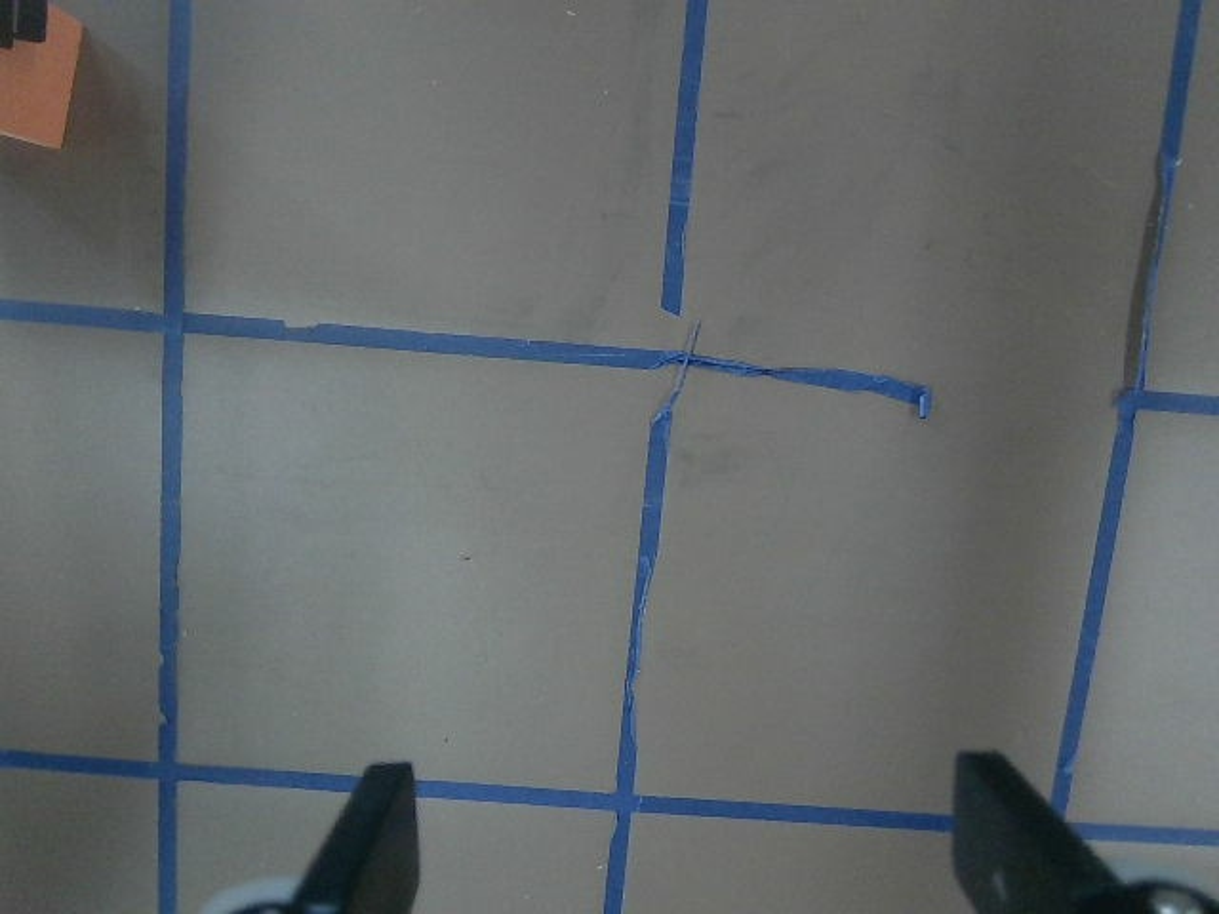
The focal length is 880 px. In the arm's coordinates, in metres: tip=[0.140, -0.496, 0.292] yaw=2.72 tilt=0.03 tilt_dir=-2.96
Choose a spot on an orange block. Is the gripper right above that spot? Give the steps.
Orange block: at (35, 71)
Going straight down, the gripper lands at: (627, 522)
Error right in the picture ~ -0.259 m
Error up in the picture ~ 0.215 m
Picture right, in the arm's axes = (cos(yaw), sin(yaw)) = (cos(2.72), sin(2.72)) = (-0.912, 0.409)
Picture up, in the arm's axes = (-sin(yaw), cos(yaw)) = (-0.409, -0.912)
Move = error right * picture right + error up * picture up = -0.259 * (-0.912, 0.409) + 0.215 * (-0.409, -0.912) = (0.148, -0.302) m
Goal = tip + move = (0.140, -0.496) + (0.148, -0.302) = (0.288, -0.798) m
Distance to move = sqrt(0.148**2 + (-0.302)**2) = 0.336 m
Lined up (within 0.02 m)? 0.336 >= 0.02, so no
